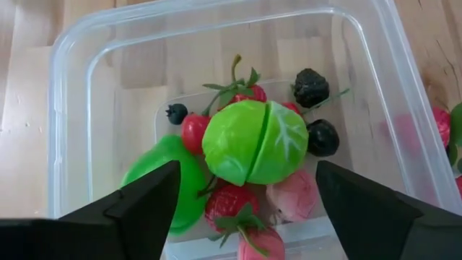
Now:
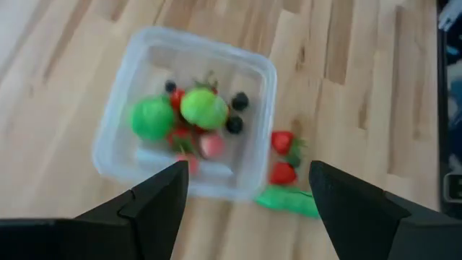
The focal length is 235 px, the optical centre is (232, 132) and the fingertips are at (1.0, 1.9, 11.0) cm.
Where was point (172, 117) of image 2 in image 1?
[201, 179]
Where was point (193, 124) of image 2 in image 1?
[244, 184]
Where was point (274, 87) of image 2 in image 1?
[396, 28]
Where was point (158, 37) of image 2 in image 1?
[113, 32]
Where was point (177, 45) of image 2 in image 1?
[158, 31]
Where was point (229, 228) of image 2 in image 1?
out of view
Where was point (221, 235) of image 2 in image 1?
out of view
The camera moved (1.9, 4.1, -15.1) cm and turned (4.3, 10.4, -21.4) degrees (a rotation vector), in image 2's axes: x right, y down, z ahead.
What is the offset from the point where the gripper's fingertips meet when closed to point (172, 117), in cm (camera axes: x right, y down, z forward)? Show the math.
Match in image 1: (201, 179)
Lens distortion: small
With the camera's turn undone = (201, 179) rotated by (-4.3, -10.4, 21.4) degrees = (136, 176)
Parallax in y = 176 - 117 = 59 px
Pixels from centre = 176 - 132 = 44 px
Depth = (focal length * move down - pixels from centre * move ahead) / parallax = (235 * 4.1 - 44 * (-15.1)) / 59 = (963.5 - (-664.4)) / 59 = 1627.9 / 59 = 27.6 cm
Right of the camera = (x - centre x) * depth / focal length = (172 - 232) * 27.6 / 235 = -7.0 cm
Down from the camera = (y - centre y) * depth / focal length = (117 - 132) * 27.6 / 235 = -1.8 cm
From the fingertips = (right, down, depth) - fingertips = (-7.0, -1.8, 27.6) - (1.0, 1.9, 11.0) = (-8.0, -3.7, 16.6) cm
Would closing now pinch that exact spot? no
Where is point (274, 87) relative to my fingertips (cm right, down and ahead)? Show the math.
Match in image 1: (396, 28)
Lens distortion: small
With the camera's turn undone = (396, 28) rotated by (-4.3, -10.4, 21.4) degrees = (357, 109)
Parallax in x = 357 - 274 = 83 px
Pixels from centre = 357 - 232 = 125 px
Depth = (focal length * move right - pixels from centre * move ahead) / parallax = (235 * 1.9 - 125 * (-15.1)) / 83 = (446.5 - (-1887.5)) / 83 = 2334 / 83 = 28.1 cm
Right of the camera = (x - centre x) * depth / focal length = (274 - 232) * 28.1 / 235 = 5.0 cm
Down from the camera = (y - centre y) * depth / focal length = (87 - 132) * 28.1 / 235 = -5.4 cm
From the fingertips = (right, down, depth) - fingertips = (5.0, -5.4, 28.1) - (1.0, 1.9, 11.0) = (4.0, -7.3, 17.1) cm
Would closing now pinch that exact spot? no
